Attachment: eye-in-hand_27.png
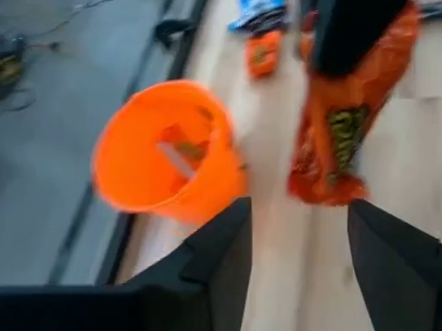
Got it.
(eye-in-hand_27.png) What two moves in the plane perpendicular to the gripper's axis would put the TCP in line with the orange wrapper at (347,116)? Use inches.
0.5 inches to the right, 1.2 inches up

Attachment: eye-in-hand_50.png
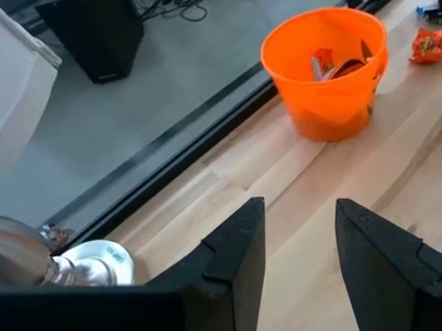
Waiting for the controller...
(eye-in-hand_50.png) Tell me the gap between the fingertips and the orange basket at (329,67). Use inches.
About 15.2 inches

